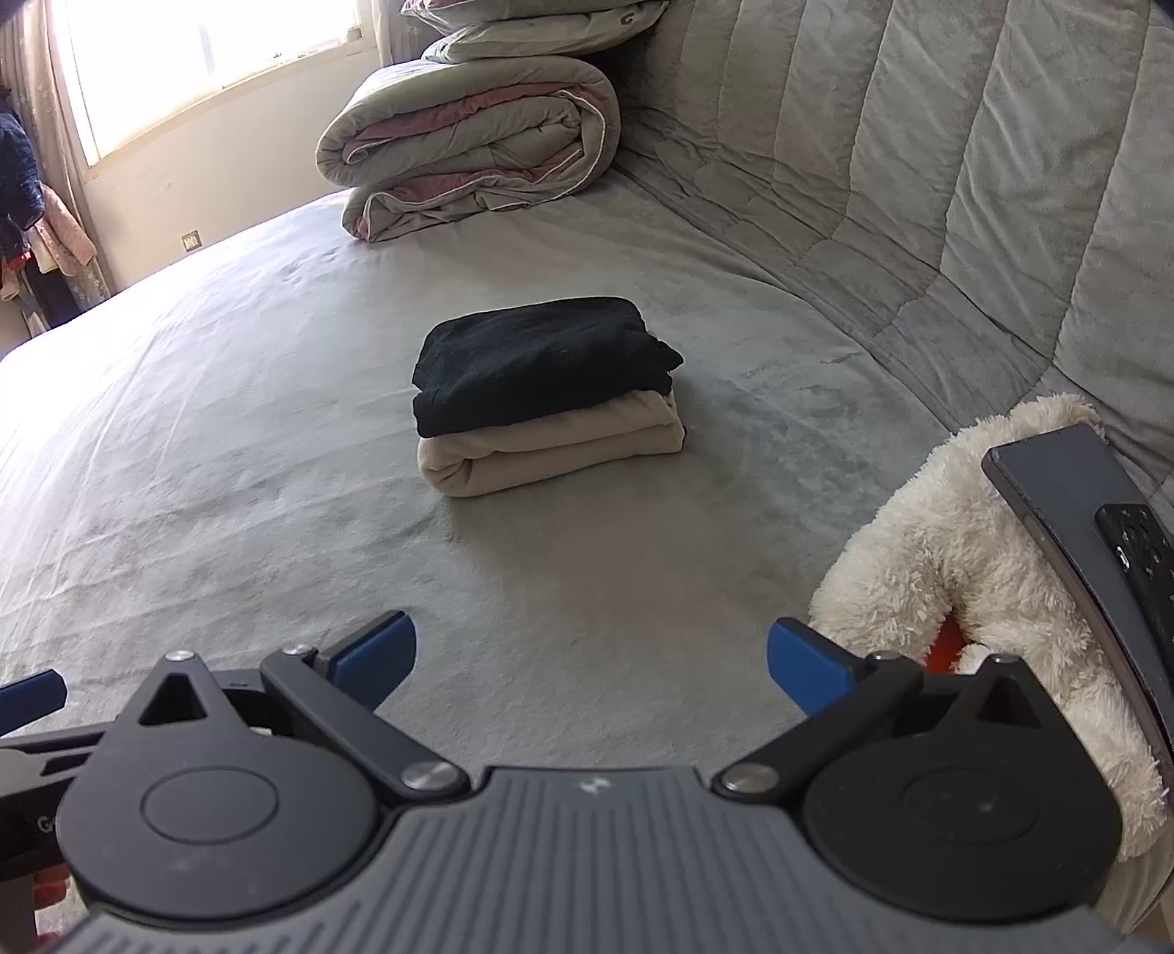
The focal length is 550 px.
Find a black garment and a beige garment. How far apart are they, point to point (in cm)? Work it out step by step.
Black garment: at (511, 365), depth: about 34.2 cm
Beige garment: at (637, 422), depth: about 36.3 cm
Gap in the image plane: about 8.9 cm
Depth gap = 36.3 - 34.2 = 2.1 cm
Distance = sqrt(gap in the image plane^2 + depth gap^2) = sqrt(8.9^2 + 2.1^2) = 9.1 cm
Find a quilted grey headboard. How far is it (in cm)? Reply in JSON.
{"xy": [955, 177], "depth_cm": 33.4}
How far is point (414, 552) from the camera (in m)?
0.357
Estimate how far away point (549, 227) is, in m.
0.722
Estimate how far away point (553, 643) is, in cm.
30.0
